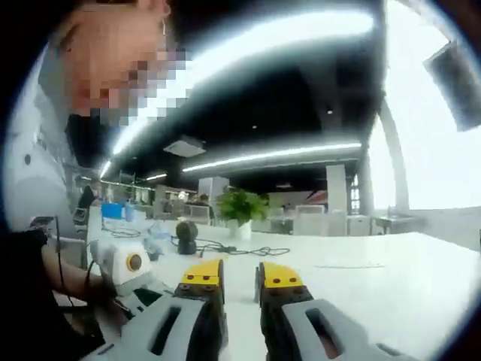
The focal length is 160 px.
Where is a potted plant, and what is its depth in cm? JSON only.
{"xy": [239, 206], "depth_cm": 91.4}
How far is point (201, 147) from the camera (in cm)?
385.1
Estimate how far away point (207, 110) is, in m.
2.654
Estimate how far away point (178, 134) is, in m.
3.390
